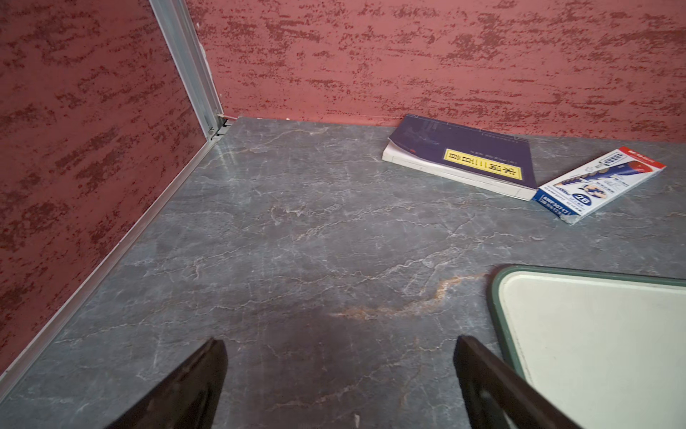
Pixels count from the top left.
the spot at pixel 332,331 depth value	191 millimeters.
distant one of the spot at pixel 298,24, the spot at pixel 284,354	The spot at pixel 298,24.
more distant: the spot at pixel 339,116 or the spot at pixel 85,123	The spot at pixel 339,116.
depth to the spot at pixel 288,414	157 millimeters.
the spot at pixel 483,222 camera range	265 millimeters.
